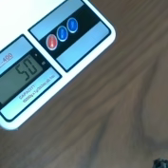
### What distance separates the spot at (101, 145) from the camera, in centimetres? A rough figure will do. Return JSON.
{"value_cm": 29}

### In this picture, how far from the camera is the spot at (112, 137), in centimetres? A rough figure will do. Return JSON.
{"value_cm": 30}

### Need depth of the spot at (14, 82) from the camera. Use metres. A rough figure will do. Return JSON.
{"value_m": 0.27}

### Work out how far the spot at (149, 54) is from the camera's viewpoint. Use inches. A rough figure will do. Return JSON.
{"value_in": 13}

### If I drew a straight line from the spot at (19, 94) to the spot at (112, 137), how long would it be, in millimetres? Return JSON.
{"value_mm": 94}

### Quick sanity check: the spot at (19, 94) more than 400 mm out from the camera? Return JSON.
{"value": false}

